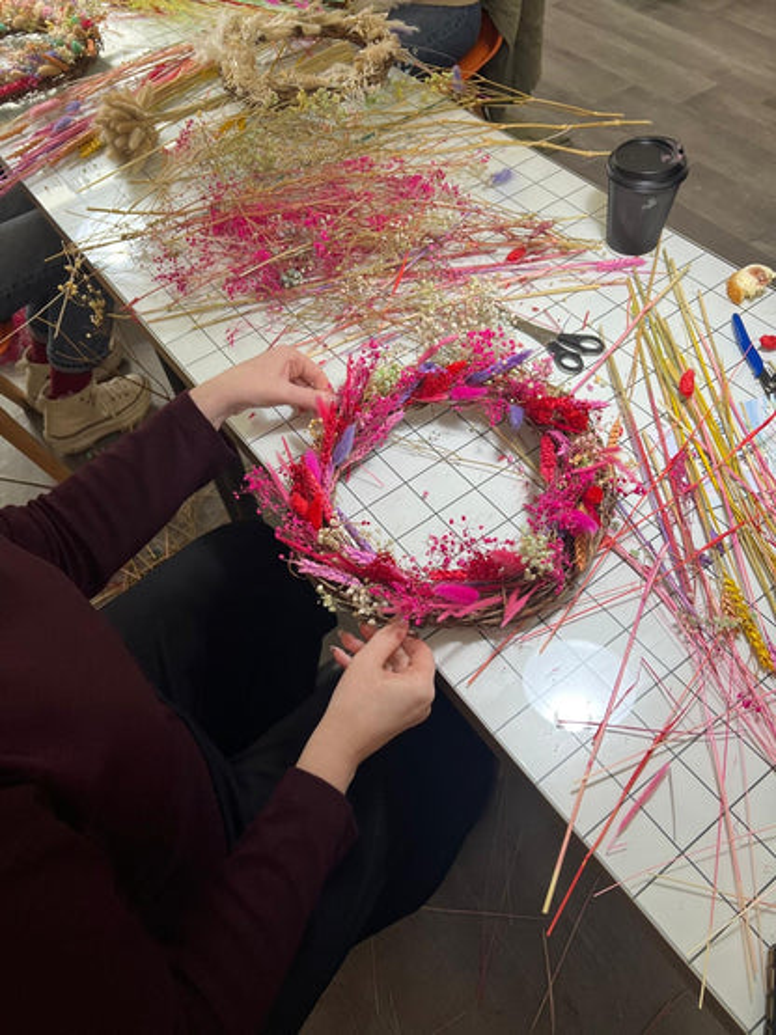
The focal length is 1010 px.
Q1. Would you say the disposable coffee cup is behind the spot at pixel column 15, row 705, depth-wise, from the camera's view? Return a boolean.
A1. true

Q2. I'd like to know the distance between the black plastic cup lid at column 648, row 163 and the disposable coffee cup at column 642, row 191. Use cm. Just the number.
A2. 3.0

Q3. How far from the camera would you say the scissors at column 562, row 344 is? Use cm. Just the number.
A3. 108.9

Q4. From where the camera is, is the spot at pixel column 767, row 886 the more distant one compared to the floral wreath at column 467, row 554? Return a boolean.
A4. false

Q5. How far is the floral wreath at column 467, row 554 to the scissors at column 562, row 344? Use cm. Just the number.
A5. 28.6

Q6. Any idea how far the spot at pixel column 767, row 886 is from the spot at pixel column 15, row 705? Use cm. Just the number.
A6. 58.9

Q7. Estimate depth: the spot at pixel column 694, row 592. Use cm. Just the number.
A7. 90.8

